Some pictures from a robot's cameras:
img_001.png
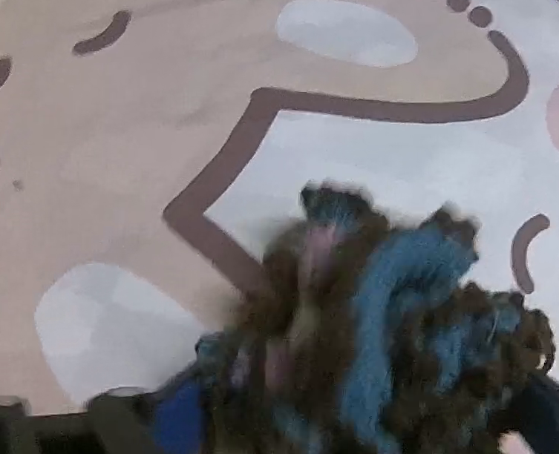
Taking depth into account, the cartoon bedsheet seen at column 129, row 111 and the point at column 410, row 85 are 4.7 inches apart.
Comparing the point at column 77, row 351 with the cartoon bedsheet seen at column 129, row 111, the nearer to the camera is the point at column 77, row 351.
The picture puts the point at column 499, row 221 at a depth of 7.9 inches.
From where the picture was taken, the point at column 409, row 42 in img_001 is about 9.6 inches away.
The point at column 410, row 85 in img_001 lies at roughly 9.0 inches from the camera.
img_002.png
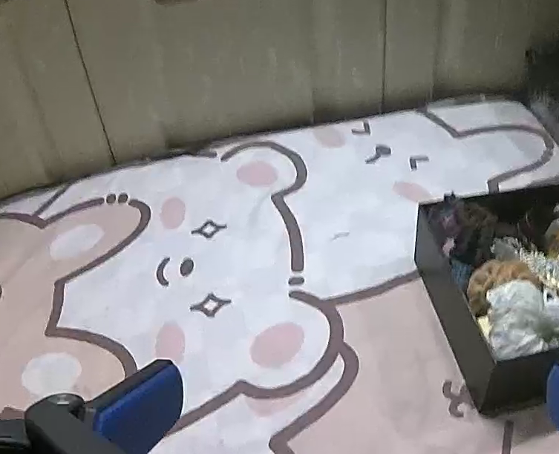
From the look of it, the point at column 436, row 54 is 25.8 inches from the camera.
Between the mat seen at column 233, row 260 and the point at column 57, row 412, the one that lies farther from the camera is the mat seen at column 233, row 260.
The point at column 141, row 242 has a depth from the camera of 22.5 inches.
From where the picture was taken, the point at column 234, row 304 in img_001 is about 6.8 inches away.
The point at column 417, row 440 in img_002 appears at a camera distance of 14.7 inches.
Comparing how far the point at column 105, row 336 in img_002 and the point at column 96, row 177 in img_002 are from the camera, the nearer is the point at column 105, row 336 in img_002.
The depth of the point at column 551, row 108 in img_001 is 9.3 inches.
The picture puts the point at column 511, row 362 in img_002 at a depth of 13.4 inches.
